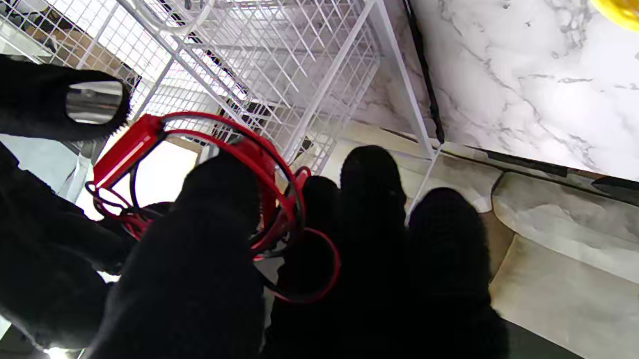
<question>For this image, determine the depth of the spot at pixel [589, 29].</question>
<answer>About 0.271 meters from the camera.</answer>
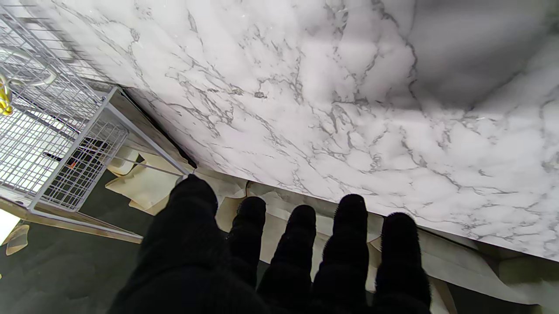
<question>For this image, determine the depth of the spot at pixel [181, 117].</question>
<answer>About 0.338 meters from the camera.</answer>
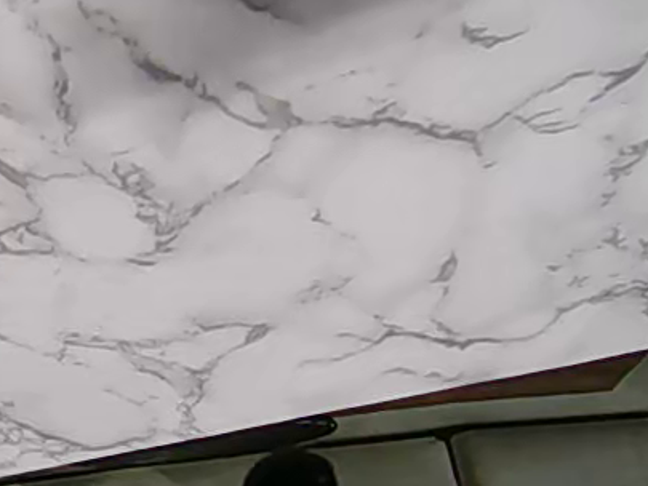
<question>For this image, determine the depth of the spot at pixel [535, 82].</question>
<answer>About 0.270 meters from the camera.</answer>
